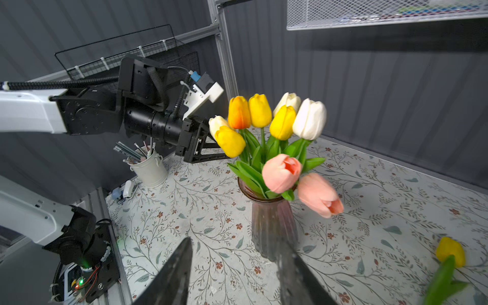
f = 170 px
Measuring in pixels up from the bottom edge of the photo, is the orange-tinged yellow flower at <239, 116> at a greater height than the vase?
Answer: Yes.
In the camera's view, would moving the gripper a little to the left bring it sideways nearer to the vase?
Answer: No.
